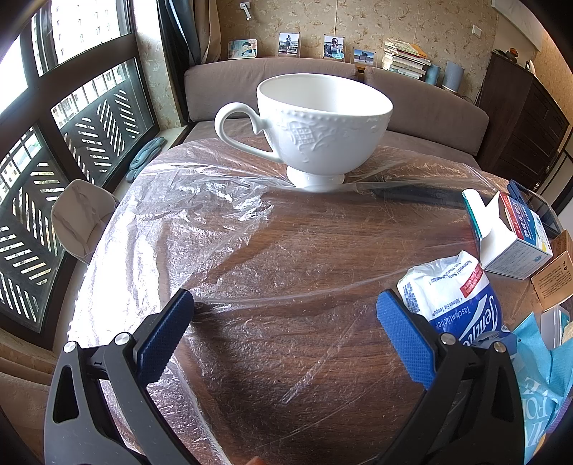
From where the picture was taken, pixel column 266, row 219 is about 140 mm away.
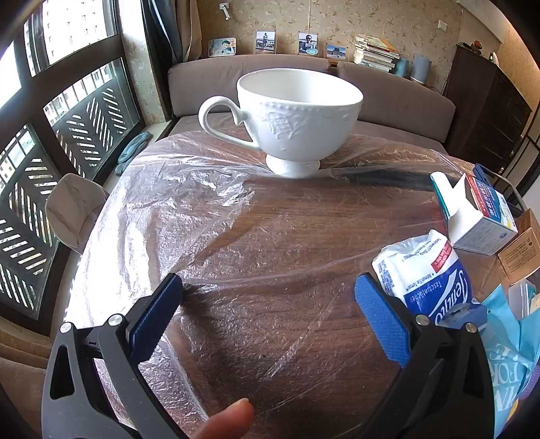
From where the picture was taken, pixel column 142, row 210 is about 139 mm away.
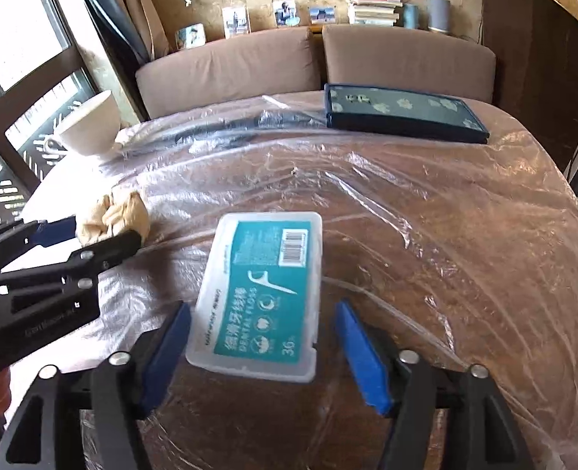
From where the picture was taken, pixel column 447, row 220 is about 143 mm away.
